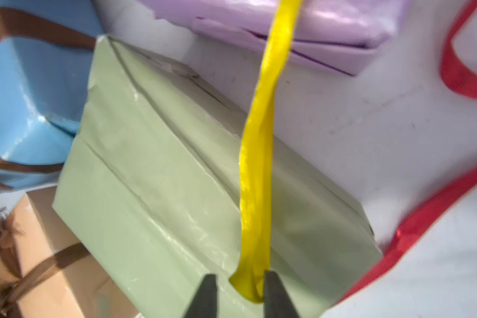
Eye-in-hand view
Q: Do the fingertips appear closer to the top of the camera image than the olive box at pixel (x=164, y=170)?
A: No.
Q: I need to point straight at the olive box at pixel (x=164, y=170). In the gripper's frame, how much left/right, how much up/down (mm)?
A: The sideways and vertical offset from the gripper's axis to the olive box at pixel (x=164, y=170) is 40mm to the left and 29mm up.
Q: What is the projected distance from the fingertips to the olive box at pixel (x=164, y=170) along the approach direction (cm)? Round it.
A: Something like 4cm.
